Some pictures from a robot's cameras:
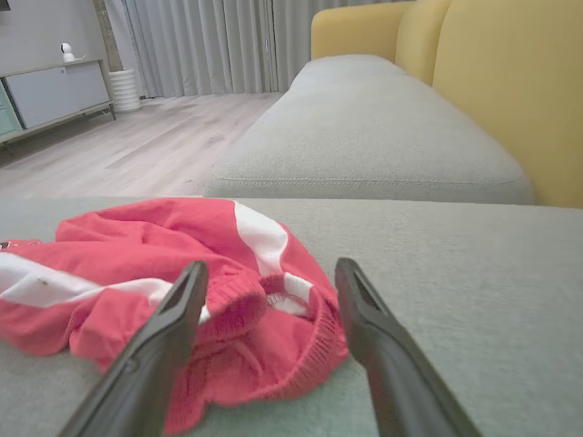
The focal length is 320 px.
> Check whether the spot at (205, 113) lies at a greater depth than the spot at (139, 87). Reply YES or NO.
NO
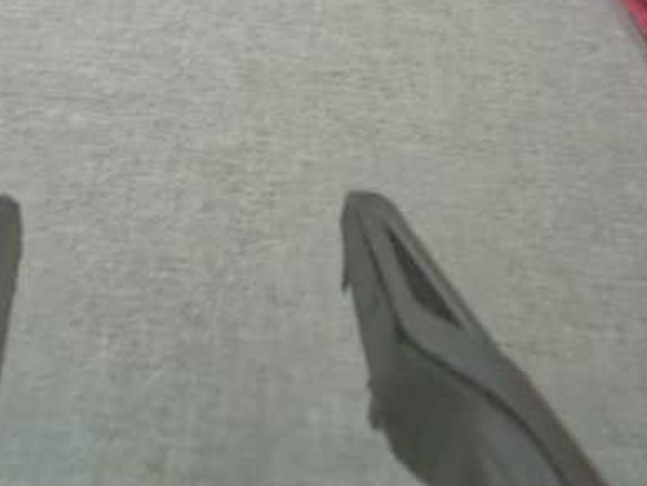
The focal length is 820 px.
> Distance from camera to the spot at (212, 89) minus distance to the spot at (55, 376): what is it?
0.05 m behind.
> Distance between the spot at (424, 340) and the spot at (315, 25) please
Straight line: 0.14 m.
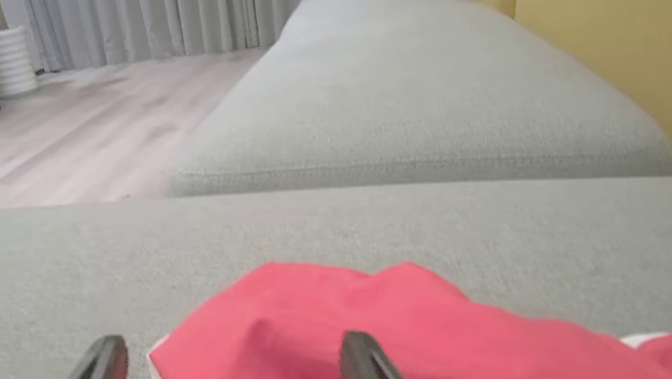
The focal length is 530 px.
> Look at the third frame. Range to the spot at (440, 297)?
It's 0.18 m away.
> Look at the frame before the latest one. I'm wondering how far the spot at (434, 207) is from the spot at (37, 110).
About 0.09 m, straight-line.
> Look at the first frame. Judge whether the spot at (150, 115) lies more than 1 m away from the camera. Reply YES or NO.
YES
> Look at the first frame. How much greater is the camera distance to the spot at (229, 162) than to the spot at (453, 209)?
That's about 0.26 m.
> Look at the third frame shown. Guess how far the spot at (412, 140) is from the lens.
Somewhere near 0.60 m.
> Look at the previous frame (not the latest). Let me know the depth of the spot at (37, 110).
0.17 m.
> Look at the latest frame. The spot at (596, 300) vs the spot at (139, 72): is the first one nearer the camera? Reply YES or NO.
YES
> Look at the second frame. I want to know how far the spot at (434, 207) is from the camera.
0.18 m from the camera.
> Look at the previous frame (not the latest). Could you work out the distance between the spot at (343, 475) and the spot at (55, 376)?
Estimated: 0.05 m.
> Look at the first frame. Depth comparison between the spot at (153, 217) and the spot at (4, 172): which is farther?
The spot at (4, 172) is the farther one.
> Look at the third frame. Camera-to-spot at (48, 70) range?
Around 3.79 m.
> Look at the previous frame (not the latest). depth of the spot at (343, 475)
The camera is 0.14 m from the spot at (343, 475).
